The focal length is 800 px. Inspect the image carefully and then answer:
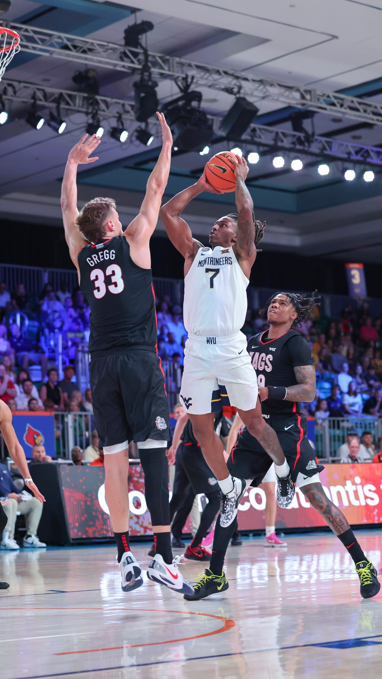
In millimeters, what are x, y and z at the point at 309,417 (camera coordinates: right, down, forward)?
(2700, 1761, 18203)

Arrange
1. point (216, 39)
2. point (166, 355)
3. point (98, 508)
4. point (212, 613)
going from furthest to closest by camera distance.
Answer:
point (166, 355), point (216, 39), point (98, 508), point (212, 613)

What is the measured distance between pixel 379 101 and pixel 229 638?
14418 mm

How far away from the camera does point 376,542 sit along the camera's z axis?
10.5 meters

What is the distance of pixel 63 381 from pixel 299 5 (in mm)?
8934

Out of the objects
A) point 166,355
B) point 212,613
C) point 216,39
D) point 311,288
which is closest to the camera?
point 212,613

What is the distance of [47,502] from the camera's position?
11523mm

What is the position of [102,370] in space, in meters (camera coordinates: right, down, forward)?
(-0.54, 0.19, 4.95)

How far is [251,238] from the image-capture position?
5414 mm

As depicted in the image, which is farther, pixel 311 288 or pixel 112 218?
pixel 311 288

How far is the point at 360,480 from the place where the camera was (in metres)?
13.7

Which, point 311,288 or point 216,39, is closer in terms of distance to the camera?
point 216,39

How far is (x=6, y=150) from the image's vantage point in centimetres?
1709

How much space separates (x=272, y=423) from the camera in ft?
19.1

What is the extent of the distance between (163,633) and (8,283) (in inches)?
677

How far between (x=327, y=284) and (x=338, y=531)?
2288 centimetres

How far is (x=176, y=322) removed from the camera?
21.3m

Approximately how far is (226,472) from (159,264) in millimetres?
19417

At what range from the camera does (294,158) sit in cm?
1858

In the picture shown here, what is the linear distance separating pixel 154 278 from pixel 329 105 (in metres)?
8.40

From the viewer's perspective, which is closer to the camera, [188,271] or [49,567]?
[188,271]

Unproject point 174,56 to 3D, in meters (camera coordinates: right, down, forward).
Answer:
(-0.29, -4.99, 14.12)

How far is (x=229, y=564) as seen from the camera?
7922 mm
